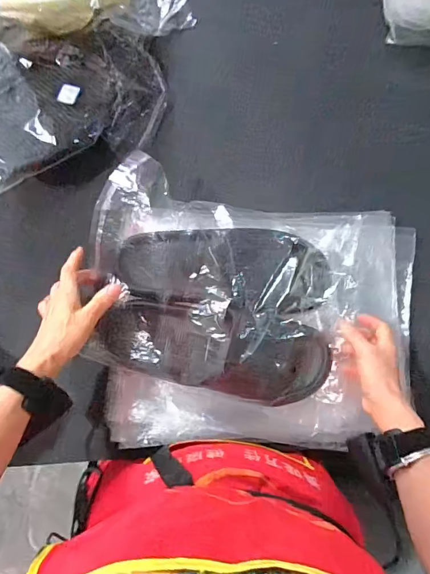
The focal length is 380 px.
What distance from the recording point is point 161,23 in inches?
23.22

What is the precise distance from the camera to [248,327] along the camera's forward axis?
1.497 ft

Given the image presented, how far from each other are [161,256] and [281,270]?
0.152 metres

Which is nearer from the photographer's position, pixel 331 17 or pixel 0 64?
pixel 0 64

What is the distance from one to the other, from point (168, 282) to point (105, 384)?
0.572 feet

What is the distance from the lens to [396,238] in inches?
21.38

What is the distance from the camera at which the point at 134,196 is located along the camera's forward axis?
1.413 feet

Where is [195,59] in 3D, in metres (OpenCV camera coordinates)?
(-0.030, -0.357, 0.602)

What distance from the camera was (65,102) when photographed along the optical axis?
0.500 meters

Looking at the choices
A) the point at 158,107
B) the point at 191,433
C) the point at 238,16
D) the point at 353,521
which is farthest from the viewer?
the point at 238,16

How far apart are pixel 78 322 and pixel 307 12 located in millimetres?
620

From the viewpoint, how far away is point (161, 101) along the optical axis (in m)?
0.566

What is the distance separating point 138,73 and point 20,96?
0.531 feet

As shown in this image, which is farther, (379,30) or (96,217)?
(379,30)

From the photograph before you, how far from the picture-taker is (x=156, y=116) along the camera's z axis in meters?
0.567

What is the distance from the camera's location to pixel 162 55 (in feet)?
1.917

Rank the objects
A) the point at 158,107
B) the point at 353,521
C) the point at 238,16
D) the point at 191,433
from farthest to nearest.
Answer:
the point at 238,16 → the point at 158,107 → the point at 191,433 → the point at 353,521

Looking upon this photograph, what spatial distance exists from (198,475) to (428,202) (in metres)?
0.589

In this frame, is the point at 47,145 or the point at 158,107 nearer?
the point at 47,145

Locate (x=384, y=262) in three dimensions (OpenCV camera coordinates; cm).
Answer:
(23.9, -3.4, 54.1)

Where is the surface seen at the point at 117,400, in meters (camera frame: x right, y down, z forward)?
(-0.125, 0.145, 0.493)

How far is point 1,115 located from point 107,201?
7.44 inches

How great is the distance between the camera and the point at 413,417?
0.390 meters
